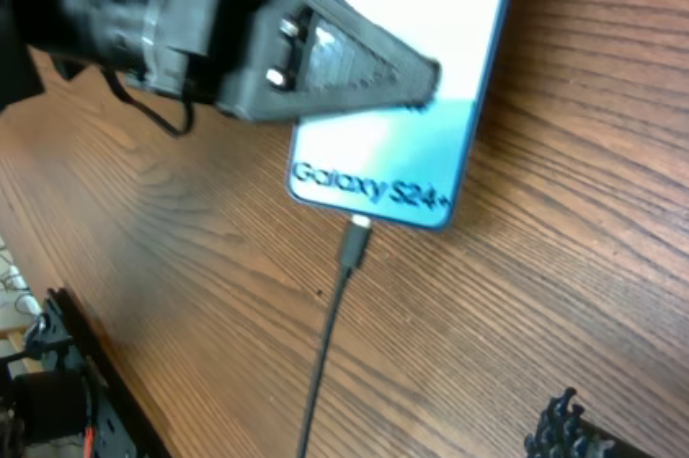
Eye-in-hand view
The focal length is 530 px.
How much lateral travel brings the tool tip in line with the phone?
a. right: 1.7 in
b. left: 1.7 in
a.

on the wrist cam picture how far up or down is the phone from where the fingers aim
up: 0.3 in

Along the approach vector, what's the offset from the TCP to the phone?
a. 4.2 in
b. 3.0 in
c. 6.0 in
c.

